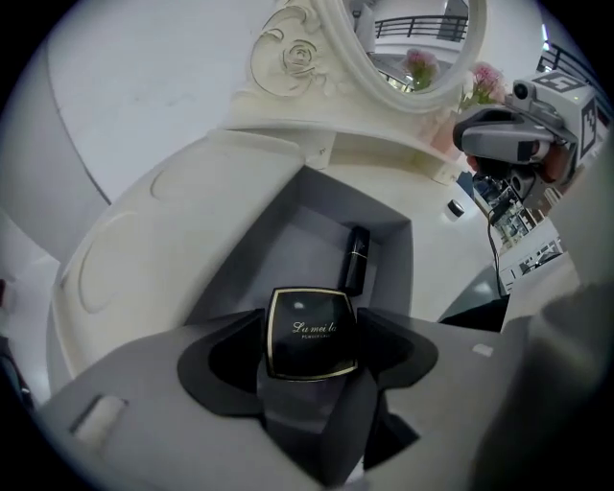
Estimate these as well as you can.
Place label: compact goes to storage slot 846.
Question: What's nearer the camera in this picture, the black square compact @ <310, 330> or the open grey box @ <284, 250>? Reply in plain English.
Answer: The black square compact, by the look of it.

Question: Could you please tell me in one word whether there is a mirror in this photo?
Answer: Yes

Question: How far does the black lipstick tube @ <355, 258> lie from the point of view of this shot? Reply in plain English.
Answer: Its depth is about 13.1cm.

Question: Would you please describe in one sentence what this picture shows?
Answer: A robot gripper's wide-angle camera view shows a black compact with gold trim between the gripper's jaws, above an open grey box holding a black tube, on a white dressing table with a mirror and pink flowers.

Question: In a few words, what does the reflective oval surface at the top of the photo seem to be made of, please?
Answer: Mirrored glass

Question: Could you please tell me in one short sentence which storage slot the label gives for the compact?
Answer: The label gives storage slot 846.

